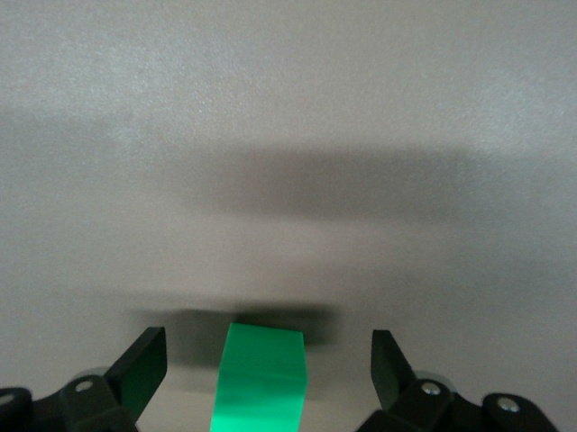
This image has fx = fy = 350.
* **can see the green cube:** Yes
